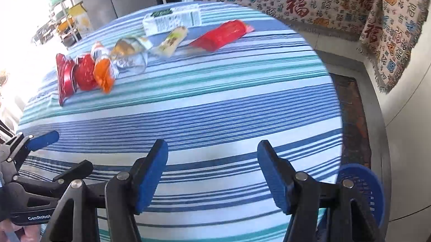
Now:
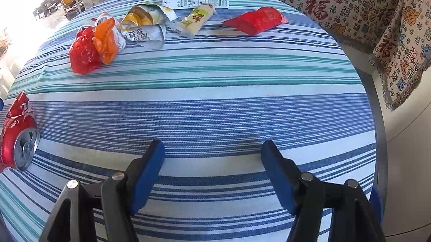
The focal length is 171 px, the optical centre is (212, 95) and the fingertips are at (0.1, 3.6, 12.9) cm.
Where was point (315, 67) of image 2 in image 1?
[275, 67]
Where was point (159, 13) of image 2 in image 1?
[139, 44]
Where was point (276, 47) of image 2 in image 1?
[240, 56]
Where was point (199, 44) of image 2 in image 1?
[175, 64]
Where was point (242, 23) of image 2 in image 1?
[206, 40]
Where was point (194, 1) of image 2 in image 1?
[171, 25]
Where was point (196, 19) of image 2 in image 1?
[170, 43]
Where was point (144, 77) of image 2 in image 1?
[133, 96]
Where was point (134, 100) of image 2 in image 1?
[127, 114]
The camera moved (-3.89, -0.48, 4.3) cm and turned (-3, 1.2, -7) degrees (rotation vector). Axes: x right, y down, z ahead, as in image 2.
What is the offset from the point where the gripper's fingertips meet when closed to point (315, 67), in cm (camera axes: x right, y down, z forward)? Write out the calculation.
In image 1: (275, 67)
Lens distortion: too large to triangulate
Depth ≈ 17.9 cm
Right of the camera ≈ 12.6 cm
Down from the camera ≈ -3.5 cm
Offset = (right, down, depth) - fingertips = (12.6, -3.5, 17.9) - (0.1, 3.6, 12.9) = (12.5, -7.1, 5.0) cm
If I closed now, would that point be between the fingertips? no
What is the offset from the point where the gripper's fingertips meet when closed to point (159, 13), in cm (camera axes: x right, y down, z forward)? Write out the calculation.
In image 1: (139, 44)
Lens distortion: too large to triangulate
Depth ≈ 17.0 cm
Right of the camera ≈ -5.9 cm
Down from the camera ≈ -9.2 cm
Offset = (right, down, depth) - fingertips = (-5.9, -9.2, 17.0) - (0.1, 3.6, 12.9) = (-6.0, -12.8, 4.1) cm
If I closed now, would that point be between the fingertips? no
